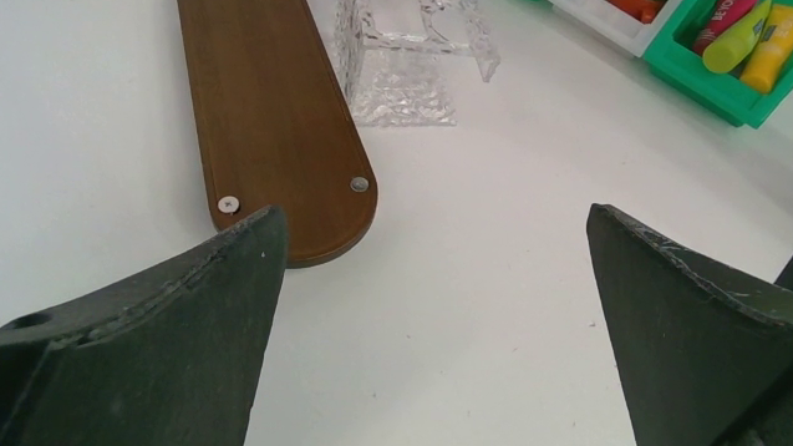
### How far ahead along the tool axis is the wooden tray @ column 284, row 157 from the TCP?
[a] 22.1 centimetres
[b] 13.5 centimetres
[b] 13.5 centimetres

### Should the hand be moved left or right to match up with the wooden tray?
[a] left
[b] right
[a] left

